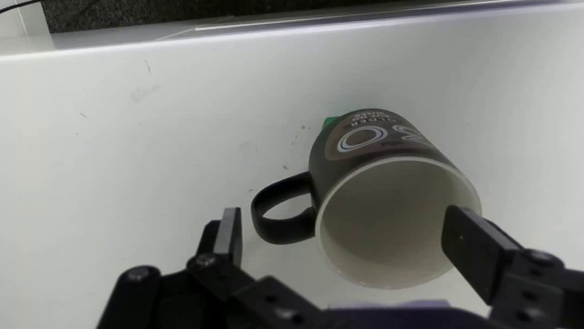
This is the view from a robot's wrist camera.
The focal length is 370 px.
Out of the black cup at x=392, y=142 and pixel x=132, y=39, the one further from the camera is pixel x=132, y=39.
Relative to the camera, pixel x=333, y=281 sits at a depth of 39 cm.
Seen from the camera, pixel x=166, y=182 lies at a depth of 34 cm.
